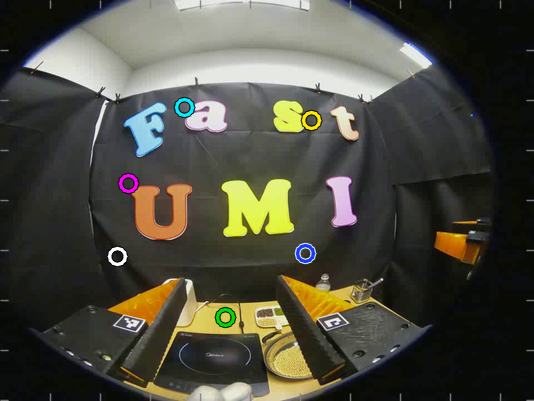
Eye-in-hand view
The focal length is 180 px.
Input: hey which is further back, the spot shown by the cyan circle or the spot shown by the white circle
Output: My answer is the spot shown by the cyan circle.
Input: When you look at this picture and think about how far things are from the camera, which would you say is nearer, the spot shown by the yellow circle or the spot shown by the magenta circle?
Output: The spot shown by the magenta circle is closest.
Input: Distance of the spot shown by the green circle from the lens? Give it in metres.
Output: Its depth is about 0.549 m.
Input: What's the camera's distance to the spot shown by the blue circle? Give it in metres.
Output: I'd say 0.821 m.
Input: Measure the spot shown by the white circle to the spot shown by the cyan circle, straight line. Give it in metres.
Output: approx 0.954 m
